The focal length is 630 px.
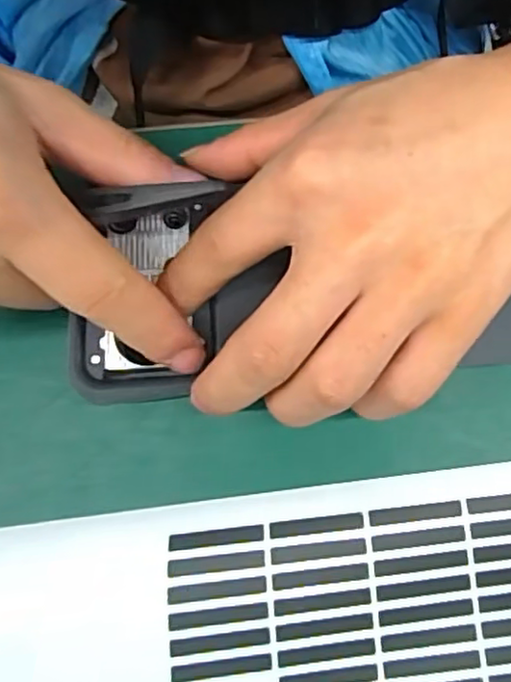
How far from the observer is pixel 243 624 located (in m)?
0.21

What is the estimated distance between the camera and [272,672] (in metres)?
0.21

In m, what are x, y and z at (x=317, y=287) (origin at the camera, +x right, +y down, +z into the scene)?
(0.017, -0.015, 0.164)

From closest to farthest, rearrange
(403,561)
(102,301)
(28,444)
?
1. (102,301)
2. (403,561)
3. (28,444)

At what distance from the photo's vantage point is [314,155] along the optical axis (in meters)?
0.16

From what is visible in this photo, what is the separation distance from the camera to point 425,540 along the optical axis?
0.672 feet

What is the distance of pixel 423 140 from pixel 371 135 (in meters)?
0.01

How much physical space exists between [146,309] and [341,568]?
0.10 m

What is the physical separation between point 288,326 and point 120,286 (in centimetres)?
5.0

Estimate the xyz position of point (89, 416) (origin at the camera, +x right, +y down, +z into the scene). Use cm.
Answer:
(-5.4, 2.4, 23.4)

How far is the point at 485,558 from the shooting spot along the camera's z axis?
0.664 feet

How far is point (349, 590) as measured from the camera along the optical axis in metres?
0.21

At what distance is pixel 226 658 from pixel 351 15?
0.31 meters

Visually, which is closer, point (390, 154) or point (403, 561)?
point (390, 154)

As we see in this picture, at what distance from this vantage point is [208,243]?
0.19 metres

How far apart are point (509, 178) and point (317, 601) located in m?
0.14

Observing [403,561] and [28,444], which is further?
[28,444]

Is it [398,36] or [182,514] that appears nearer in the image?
[182,514]

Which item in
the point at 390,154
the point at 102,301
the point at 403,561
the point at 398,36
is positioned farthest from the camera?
the point at 398,36

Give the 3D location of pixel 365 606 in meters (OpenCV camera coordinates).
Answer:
(0.036, 0.081, 0.206)

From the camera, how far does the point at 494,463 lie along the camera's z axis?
0.669 ft

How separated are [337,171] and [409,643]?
0.15 m

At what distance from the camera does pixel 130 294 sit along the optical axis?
0.19 m
